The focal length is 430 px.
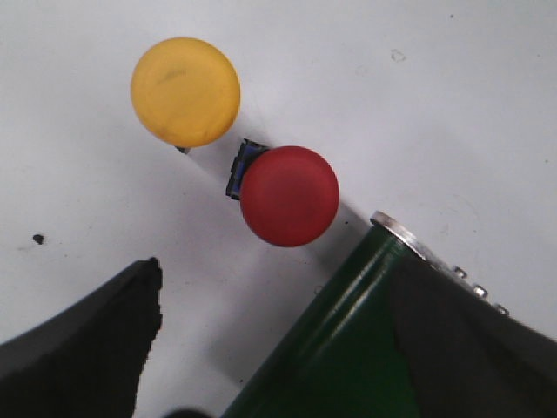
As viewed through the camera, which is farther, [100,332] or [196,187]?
[196,187]

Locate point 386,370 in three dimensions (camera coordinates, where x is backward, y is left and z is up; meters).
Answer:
(-0.180, -0.045, -0.075)

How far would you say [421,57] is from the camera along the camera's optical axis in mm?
249

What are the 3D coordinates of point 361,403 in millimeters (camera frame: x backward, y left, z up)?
(-179, -34, -89)

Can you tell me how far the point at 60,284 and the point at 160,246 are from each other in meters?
0.052

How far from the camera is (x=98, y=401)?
8.4cm

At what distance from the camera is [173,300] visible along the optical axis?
23.2 cm

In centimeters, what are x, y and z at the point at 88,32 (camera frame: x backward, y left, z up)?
(-21.4, 9.5, 7.8)

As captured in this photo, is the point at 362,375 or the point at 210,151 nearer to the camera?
the point at 362,375

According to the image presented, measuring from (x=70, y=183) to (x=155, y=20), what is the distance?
0.093 metres

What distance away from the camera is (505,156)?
26.4cm

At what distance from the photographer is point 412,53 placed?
248mm

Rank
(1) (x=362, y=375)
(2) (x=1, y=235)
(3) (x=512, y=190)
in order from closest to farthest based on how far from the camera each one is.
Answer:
(1) (x=362, y=375) → (2) (x=1, y=235) → (3) (x=512, y=190)

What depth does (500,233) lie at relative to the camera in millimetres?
268

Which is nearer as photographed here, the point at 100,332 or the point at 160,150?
the point at 100,332

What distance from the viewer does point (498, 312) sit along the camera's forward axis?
87mm

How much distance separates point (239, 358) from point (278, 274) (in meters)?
0.051

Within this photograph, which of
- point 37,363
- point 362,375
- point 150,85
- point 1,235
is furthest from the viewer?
point 1,235

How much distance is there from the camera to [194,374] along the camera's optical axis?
0.237 m

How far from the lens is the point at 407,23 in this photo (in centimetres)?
24.6

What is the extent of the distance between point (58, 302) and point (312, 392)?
13.6 centimetres

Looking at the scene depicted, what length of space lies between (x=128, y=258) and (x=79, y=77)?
0.095m

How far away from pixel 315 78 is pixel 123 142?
109 mm
